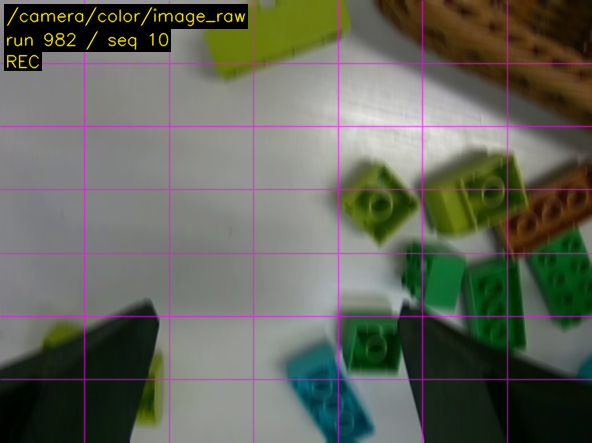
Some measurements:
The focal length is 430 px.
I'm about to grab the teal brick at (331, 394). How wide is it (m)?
It's about 0.031 metres across.
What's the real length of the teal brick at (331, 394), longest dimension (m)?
I make the teal brick at (331, 394) about 0.068 metres.
